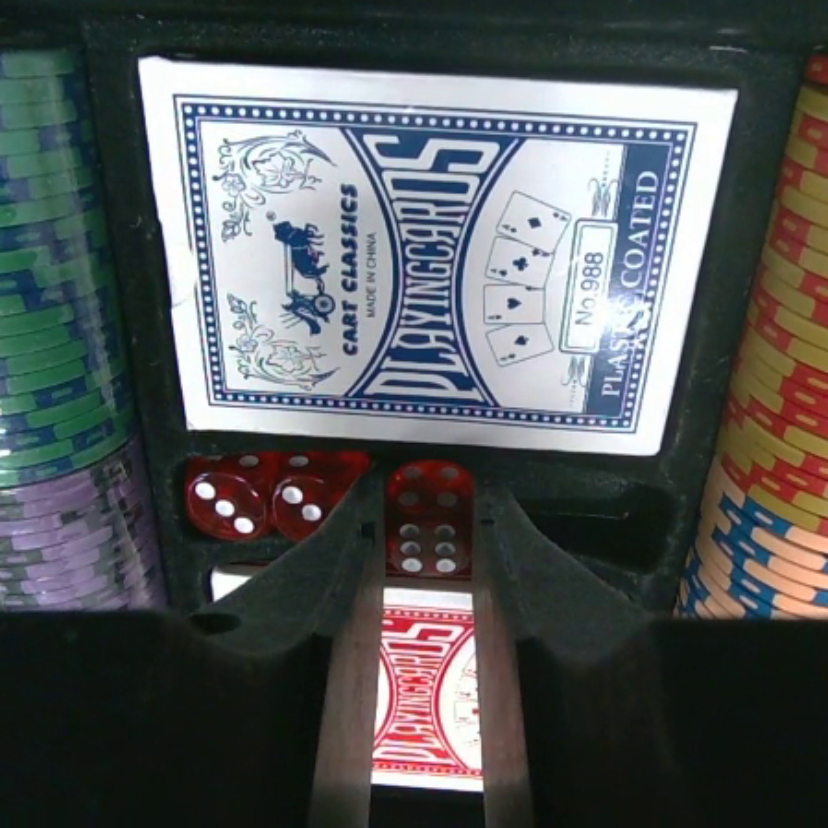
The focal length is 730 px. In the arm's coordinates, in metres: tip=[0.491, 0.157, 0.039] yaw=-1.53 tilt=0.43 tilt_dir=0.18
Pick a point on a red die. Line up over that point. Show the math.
Red die: pixel (428, 532)
Spot straight below the gripper: (430, 488)
Error right in the image: about 0.001 m
Error up in the image: about -0.005 m
Image right, in the arm's axes = (cos(yaw), sin(yaw)) = (cos(-1.53), sin(-1.53)) = (0.041, -0.999)
Image up, in the arm's axes = (-sin(yaw), cos(yaw)) = (0.999, 0.041)
Move = error right * image right + error up * image up = 0.001 * (0.041, -0.999) + (-0.005) * (0.999, 0.041) = (-0.005, -0.001) m
New position = tip + move = (0.491, 0.157) + (-0.005, -0.001) = (0.486, 0.156) m
Distance to move = sqrt((-0.005)^2 + (-0.001)^2) = 0.005 m
Lined up before the move (within 0.02 m)? 0.005 < 0.02, so yes
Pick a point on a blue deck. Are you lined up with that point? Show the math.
Blue deck: pixel (428, 249)
Spot straight below the gripper: (430, 488)
Error right in the image: about 0.000 m
Error up in the image: about 0.052 m
Image right, in the arm's axes = (cos(yaw), sin(yaw)) = (cos(-1.53), sin(-1.53)) = (0.041, -0.999)
Image up, in the arm's axes = (-sin(yaw), cos(yaw)) = (0.999, 0.041)
Move = error right * image right + error up * image up = 0.000 * (0.041, -0.999) + 0.052 * (0.999, 0.041) = (0.052, 0.002) m
New position = tip + move = (0.491, 0.157) + (0.052, 0.002) = (0.543, 0.159) m
Distance to move = sqrt(0.052^2 + 0.002^2) = 0.052 m
Lined up (within 0.02 m)? 0.052 >= 0.02, so no
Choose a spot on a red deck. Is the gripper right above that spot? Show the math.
Red deck: pixel (428, 705)
Spot straight below the gripper: (430, 488)
Error right in the image: about 0.001 m
Error up in the image: about -0.057 m
Image right, in the arm's axes = (cos(yaw), sin(yaw)) = (cos(-1.53), sin(-1.53)) = (0.041, -0.999)
Image up, in the arm's axes = (-sin(yaw), cos(yaw)) = (0.999, 0.041)
Move = error right * image right + error up * image up = 0.001 * (0.041, -0.999) + (-0.057) * (0.999, 0.041) = (-0.057, -0.003) m
New position = tip + move = (0.491, 0.157) + (-0.057, -0.003) = (0.434, 0.154) m
Distance to move = sqrt((-0.057)^2 + (-0.003)^2) = 0.057 m
Lined up (within 0.02 m)? 0.057 >= 0.02, so no
